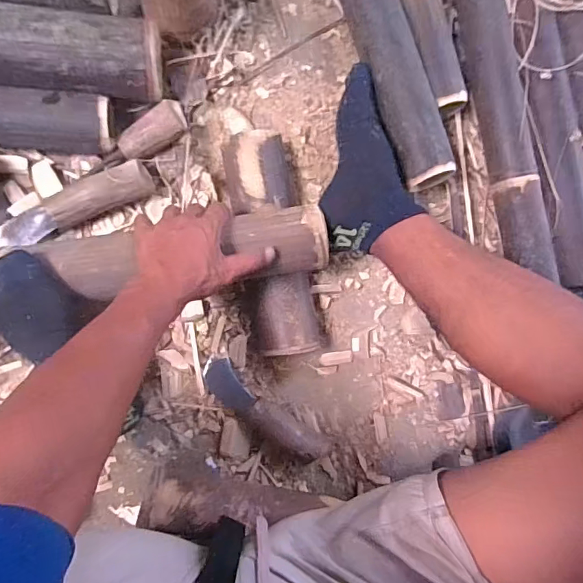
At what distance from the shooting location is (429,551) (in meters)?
0.38

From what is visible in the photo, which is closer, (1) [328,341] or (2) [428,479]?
(2) [428,479]

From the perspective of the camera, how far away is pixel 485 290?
464 millimetres

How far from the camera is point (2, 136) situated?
0.58 m

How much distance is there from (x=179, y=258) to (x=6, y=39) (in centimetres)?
30.9

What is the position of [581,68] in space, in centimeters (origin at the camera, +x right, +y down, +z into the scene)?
(38.3, -28.7, 66.5)

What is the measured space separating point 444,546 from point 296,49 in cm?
62.9

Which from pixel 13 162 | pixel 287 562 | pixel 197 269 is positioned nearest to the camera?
pixel 287 562

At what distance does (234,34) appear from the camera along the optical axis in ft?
2.14

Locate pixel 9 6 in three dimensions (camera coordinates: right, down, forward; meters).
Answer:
(-0.300, -0.298, 0.544)

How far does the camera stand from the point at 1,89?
0.55m

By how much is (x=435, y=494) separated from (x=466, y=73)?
0.58m

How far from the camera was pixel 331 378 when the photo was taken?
0.65 metres

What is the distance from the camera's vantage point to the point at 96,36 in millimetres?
557

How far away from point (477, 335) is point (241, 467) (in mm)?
353

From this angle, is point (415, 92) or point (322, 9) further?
point (322, 9)

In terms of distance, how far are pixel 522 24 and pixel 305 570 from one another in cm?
72.8

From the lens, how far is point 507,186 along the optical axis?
65.5 centimetres

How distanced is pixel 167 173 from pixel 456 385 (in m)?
0.49

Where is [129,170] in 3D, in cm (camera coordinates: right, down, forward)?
(-19.1, -13.8, 57.8)

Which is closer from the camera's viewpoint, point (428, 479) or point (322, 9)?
point (428, 479)

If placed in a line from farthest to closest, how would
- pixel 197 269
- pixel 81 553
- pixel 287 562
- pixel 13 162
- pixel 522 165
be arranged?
pixel 522 165
pixel 13 162
pixel 197 269
pixel 287 562
pixel 81 553

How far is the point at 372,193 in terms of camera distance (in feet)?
1.86
